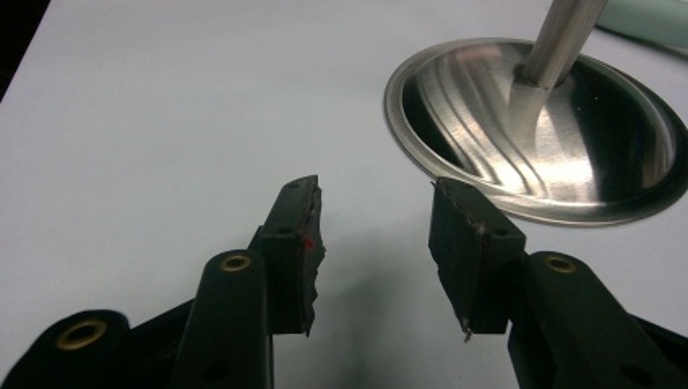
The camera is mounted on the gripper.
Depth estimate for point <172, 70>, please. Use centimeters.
Roughly 21.4 centimeters

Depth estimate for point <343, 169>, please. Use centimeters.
Roughly 16.0 centimeters

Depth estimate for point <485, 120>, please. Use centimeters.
Roughly 17.3 centimeters

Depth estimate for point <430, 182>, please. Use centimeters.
Roughly 15.5 centimeters

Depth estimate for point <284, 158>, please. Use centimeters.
Roughly 16.5 centimeters

